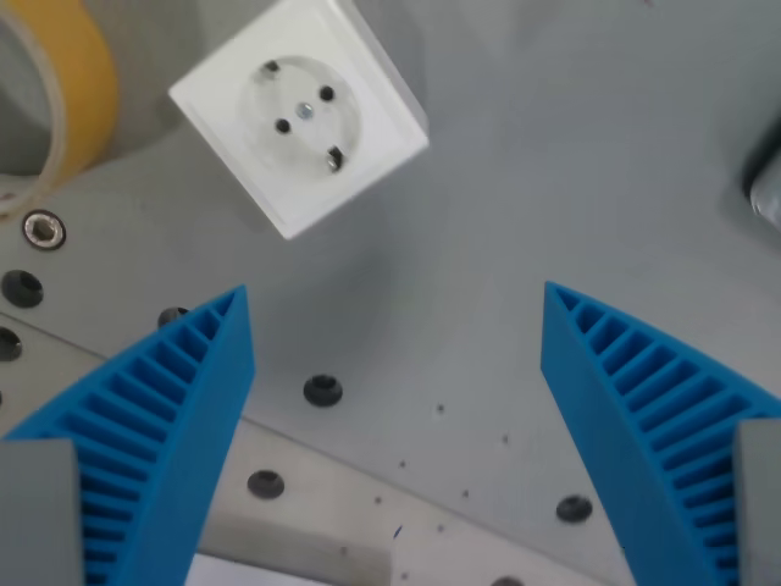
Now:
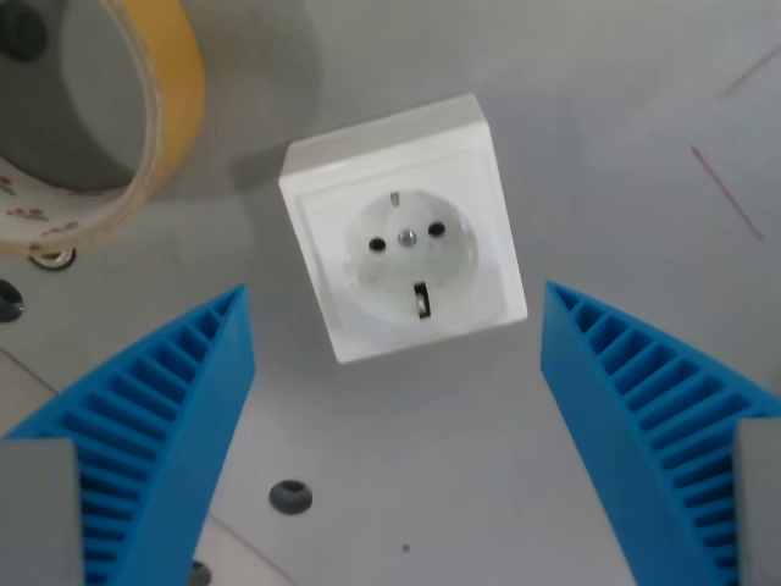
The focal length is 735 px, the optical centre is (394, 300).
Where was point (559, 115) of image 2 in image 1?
out of view
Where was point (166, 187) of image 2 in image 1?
[110, 146]
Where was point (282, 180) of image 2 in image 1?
[171, 90]
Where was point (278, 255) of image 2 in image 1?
[225, 175]
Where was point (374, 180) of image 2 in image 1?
[243, 62]
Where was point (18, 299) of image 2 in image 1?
[40, 287]
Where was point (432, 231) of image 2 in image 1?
[324, 97]
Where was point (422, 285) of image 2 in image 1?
[335, 149]
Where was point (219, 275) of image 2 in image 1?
[183, 209]
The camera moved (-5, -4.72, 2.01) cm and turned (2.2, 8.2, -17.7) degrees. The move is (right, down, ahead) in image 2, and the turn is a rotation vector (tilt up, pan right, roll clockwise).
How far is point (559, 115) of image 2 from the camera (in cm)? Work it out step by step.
Match in image 1: out of view, so can't triangulate
Depth: about 24.7 cm
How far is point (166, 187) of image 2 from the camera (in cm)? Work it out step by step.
Match in image 1: (110, 146)
Lens distortion: small
Without the rotation = (110, 146) rotated by (-2.2, -8.2, 17.7) degrees = (48, 66)
Parallax in y = 66 - 187 = -121 px
Pixels from centre = 66 - 300 = -234 px
Depth = (focal length * move down - pixels from centre * move ahead) / parallax = (735 * (-4.72) - (-234) * 2.01) / (-121) = (-3469.2 - (-470.34)) / (-121) = -2998.86 / (-121) = 24.8 cm
